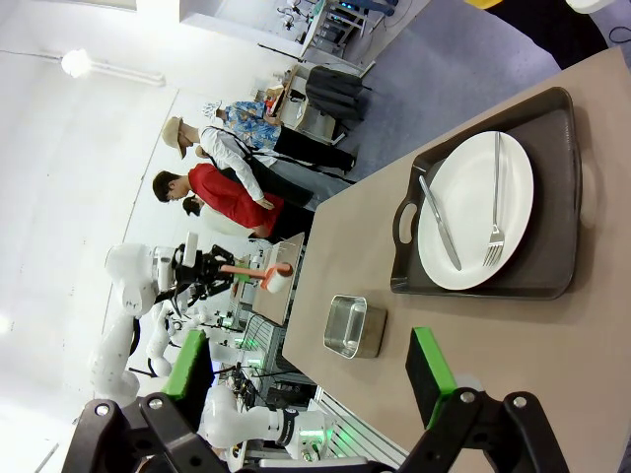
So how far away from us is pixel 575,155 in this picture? 35.9 cm.
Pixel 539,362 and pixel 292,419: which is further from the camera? Pixel 292,419.
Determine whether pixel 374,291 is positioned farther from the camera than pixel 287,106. No.
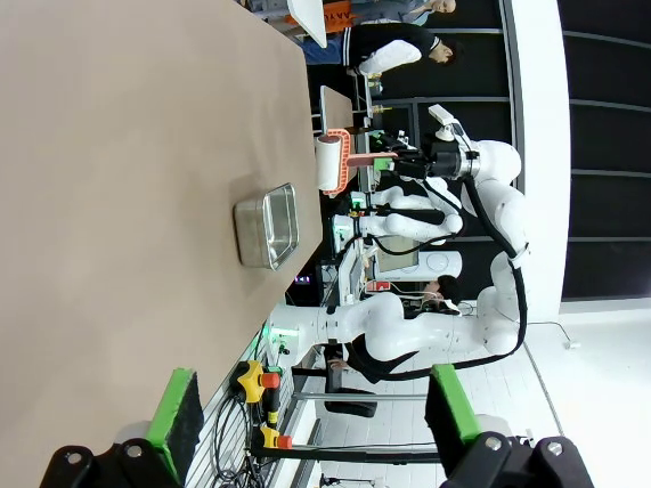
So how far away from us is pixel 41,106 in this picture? 26.2 cm.
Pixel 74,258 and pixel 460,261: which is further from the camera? Pixel 460,261.
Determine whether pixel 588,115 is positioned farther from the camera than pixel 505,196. Yes.
